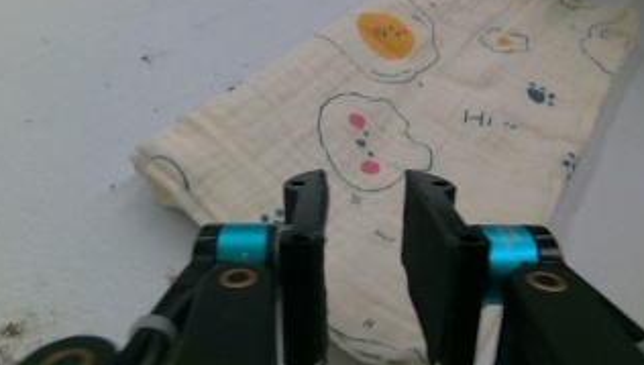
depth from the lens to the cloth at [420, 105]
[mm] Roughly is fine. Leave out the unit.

220

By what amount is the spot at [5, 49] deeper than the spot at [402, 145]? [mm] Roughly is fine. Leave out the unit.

32

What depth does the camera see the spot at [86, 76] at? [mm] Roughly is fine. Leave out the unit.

222

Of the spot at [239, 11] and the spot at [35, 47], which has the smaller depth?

spot at [35, 47]

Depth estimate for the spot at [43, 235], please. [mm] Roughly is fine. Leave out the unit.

158

